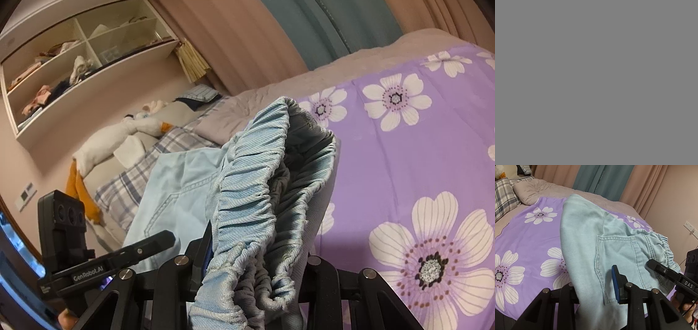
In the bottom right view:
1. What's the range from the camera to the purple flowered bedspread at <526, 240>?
32.0 centimeters, roughly.
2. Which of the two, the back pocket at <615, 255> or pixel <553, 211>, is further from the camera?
Pixel <553, 211> is the farther one.
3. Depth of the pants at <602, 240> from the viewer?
Roughly 13.4 centimeters.
